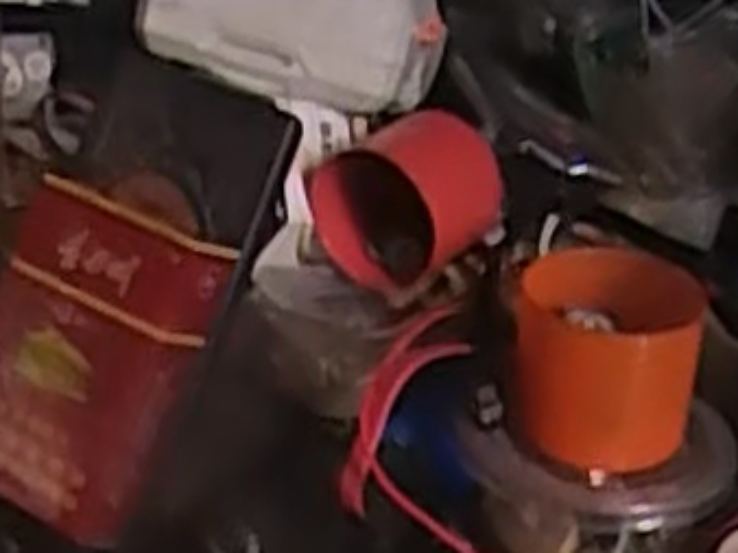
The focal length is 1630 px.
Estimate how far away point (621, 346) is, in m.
0.447
